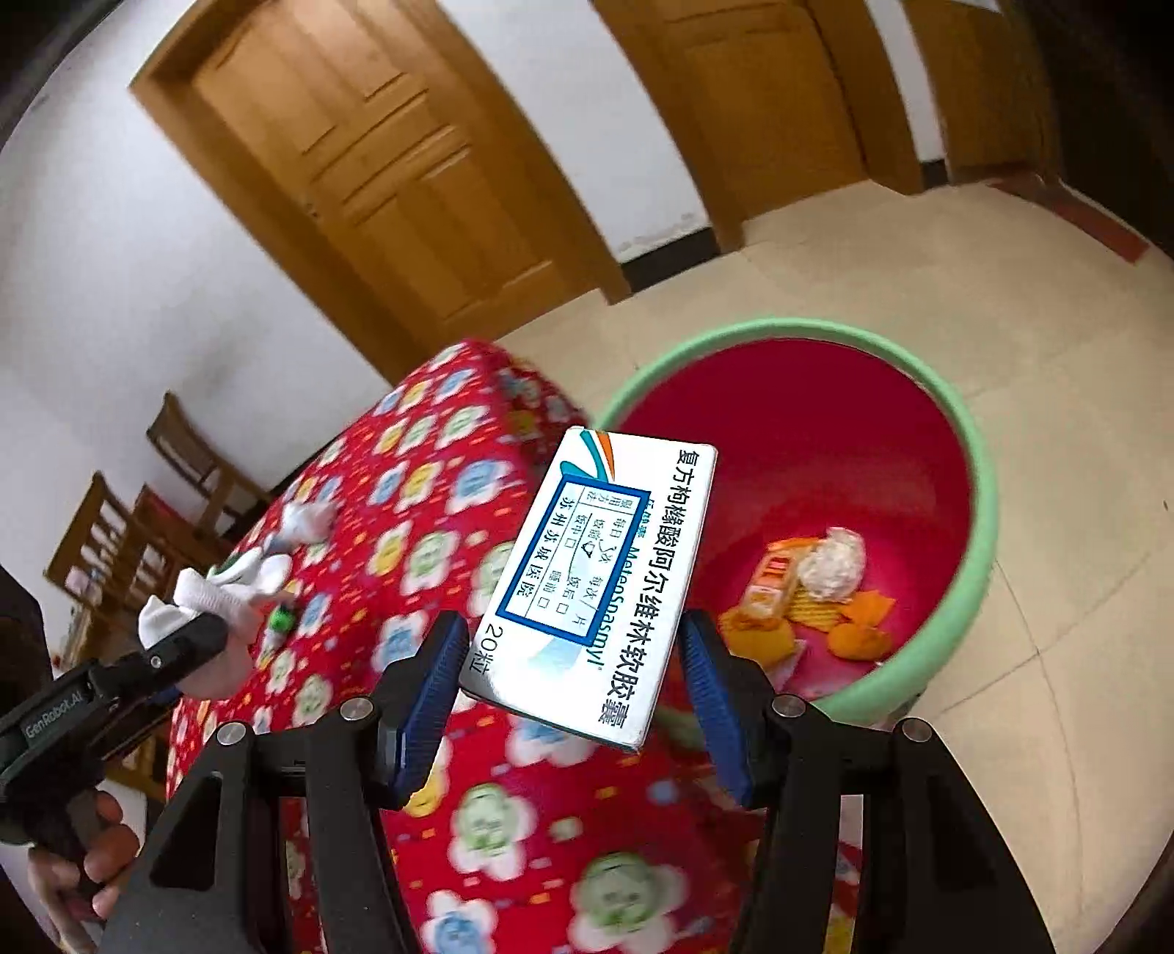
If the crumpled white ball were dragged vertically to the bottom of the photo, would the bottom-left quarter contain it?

no

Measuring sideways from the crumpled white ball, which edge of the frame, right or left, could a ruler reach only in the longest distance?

left

